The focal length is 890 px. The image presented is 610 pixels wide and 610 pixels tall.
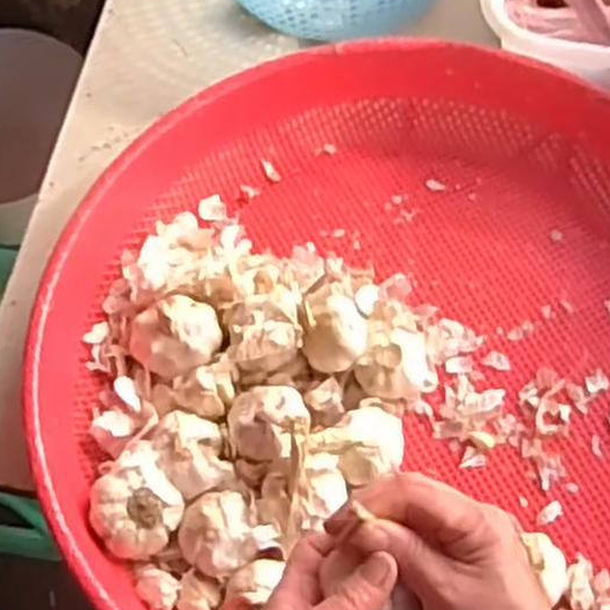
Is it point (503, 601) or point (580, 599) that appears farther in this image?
point (580, 599)

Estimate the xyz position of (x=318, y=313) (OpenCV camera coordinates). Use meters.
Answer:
(0.010, 0.007, 0.631)

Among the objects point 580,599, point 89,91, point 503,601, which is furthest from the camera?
point 89,91

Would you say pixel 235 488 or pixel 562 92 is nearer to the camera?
pixel 235 488

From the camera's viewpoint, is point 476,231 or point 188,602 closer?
point 188,602

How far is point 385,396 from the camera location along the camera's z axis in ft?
2.046

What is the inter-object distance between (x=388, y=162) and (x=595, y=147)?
16.3 centimetres

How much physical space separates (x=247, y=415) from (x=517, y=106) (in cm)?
33.0

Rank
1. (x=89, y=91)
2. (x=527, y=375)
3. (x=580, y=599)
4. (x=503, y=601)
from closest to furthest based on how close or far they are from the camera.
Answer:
(x=503, y=601) → (x=580, y=599) → (x=527, y=375) → (x=89, y=91)

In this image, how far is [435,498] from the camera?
0.427 m

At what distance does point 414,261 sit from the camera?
2.278 ft

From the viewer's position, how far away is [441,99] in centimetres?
72.9

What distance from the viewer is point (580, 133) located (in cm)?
70.7

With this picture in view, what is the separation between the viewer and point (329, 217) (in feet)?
2.348

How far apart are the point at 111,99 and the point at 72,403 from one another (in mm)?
281

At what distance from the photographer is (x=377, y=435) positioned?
0.607 m

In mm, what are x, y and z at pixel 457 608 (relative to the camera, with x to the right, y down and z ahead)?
(72, 143, 404)

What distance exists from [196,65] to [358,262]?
9.29 inches

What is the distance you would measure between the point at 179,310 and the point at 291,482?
15.1 cm

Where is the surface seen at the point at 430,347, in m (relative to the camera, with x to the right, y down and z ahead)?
(0.093, 0.033, 0.657)

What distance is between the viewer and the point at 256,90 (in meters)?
0.710

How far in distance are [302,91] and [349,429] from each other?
0.908 ft

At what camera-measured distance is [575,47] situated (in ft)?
2.278
